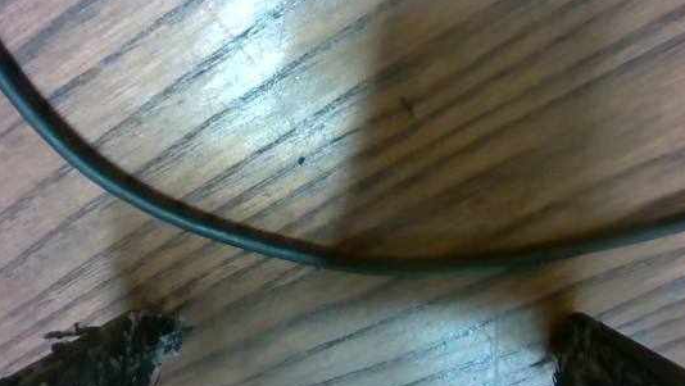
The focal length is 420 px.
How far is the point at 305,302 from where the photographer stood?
0.097m

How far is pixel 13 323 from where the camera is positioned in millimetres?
104

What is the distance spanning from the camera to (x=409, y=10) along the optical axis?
0.076 m

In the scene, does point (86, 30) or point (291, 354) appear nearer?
point (86, 30)

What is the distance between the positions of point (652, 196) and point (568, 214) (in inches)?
0.69

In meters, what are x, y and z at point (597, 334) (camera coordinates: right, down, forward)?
(0.050, 0.028, 0.080)

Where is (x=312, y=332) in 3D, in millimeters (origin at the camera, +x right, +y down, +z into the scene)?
(-7, 33, 99)

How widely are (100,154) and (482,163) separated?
8.0 centimetres

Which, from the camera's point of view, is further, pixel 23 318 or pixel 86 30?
pixel 23 318

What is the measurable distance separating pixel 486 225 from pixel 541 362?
39mm

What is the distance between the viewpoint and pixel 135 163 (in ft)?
0.293

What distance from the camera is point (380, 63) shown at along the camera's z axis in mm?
79

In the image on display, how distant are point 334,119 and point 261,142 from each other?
16 millimetres

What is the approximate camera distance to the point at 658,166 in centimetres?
8.2

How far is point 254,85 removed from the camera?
0.082 metres

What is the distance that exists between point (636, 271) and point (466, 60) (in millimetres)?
61

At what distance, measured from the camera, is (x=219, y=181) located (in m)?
0.089

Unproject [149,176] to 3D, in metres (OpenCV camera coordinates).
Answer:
(-0.041, -0.004, 0.090)

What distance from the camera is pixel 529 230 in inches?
3.46

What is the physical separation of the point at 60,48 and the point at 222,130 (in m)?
0.035
